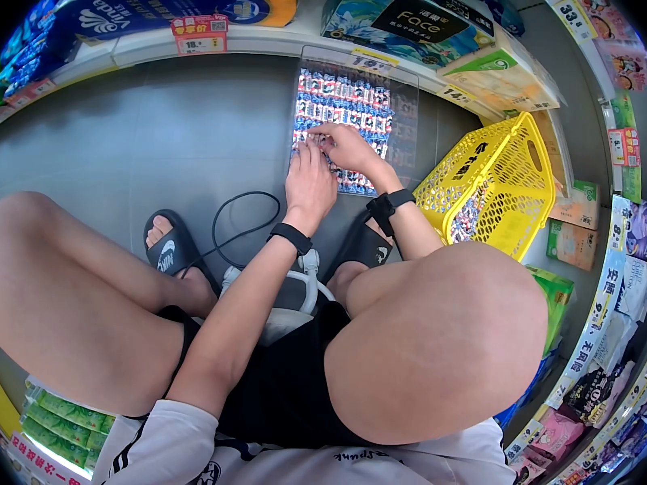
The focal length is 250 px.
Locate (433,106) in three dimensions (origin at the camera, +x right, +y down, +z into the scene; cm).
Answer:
(32.5, -40.6, 60.5)

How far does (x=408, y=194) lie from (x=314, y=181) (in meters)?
0.158

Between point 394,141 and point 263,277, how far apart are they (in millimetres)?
441

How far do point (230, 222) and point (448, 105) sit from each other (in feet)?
2.313

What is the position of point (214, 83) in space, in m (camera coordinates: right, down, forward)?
(-0.258, -0.382, 0.462)

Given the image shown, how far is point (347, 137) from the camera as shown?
392mm

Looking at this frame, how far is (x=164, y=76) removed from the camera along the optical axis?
16.33 inches

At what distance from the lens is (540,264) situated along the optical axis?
0.700 m

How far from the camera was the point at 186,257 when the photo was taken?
0.470m

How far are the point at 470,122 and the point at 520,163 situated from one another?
20.3cm

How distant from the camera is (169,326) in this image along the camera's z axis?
9.28 inches

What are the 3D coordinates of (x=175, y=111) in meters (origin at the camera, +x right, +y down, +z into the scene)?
(-0.350, -0.315, 0.451)

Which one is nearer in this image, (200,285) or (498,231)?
(200,285)

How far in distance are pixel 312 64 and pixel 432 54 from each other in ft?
0.851

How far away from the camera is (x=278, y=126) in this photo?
1.732 ft

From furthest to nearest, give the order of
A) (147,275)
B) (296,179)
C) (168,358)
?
(296,179) → (147,275) → (168,358)

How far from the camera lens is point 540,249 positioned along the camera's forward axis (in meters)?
0.708

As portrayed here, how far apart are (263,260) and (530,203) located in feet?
2.473

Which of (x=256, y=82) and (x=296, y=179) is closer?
(x=296, y=179)

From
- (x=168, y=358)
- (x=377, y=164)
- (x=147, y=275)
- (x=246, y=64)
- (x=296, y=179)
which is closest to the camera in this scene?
(x=168, y=358)

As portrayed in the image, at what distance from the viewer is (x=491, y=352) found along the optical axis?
0.082 meters

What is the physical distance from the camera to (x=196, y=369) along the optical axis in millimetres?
214
